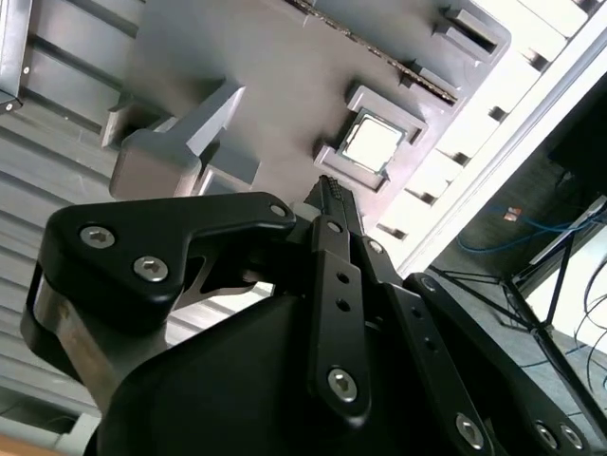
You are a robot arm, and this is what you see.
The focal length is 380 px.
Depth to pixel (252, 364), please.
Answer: 7 cm
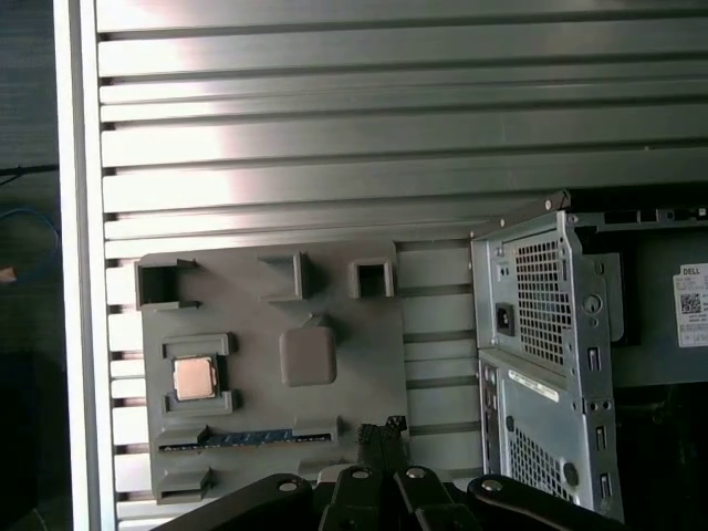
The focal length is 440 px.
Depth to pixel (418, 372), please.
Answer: 38 cm
